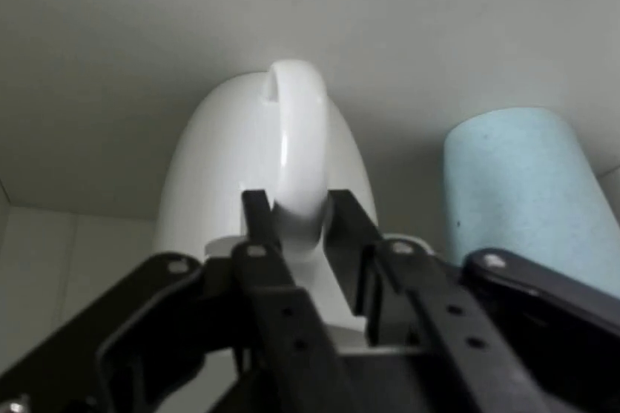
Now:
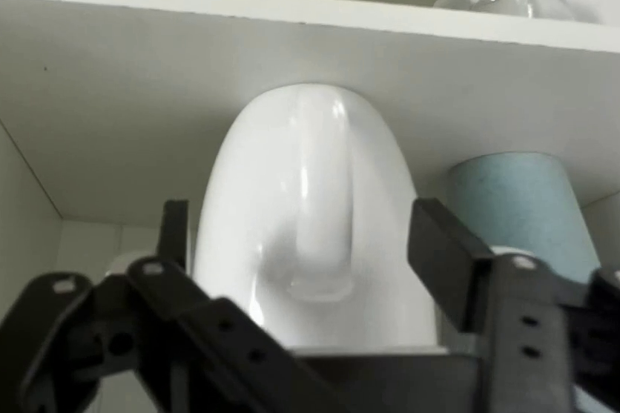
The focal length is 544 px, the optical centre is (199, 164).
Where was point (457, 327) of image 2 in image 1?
on the gripper
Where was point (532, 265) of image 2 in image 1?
on the gripper
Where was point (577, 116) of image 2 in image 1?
[596, 52]
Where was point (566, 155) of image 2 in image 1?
[575, 111]
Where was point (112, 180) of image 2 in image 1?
[70, 144]
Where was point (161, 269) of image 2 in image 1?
on the gripper
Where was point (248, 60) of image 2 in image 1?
out of view
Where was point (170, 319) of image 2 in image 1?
on the gripper
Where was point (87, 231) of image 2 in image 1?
[38, 218]
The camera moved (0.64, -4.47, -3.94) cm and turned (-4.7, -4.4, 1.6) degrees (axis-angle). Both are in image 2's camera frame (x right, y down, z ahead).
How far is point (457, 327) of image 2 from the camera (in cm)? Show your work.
In image 1: it moves with the camera, so can't triangulate
Depth by eye ≈ 13.6 cm
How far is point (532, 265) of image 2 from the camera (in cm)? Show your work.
In image 1: it moves with the camera, so can't triangulate
Depth by eye ≈ 12.0 cm
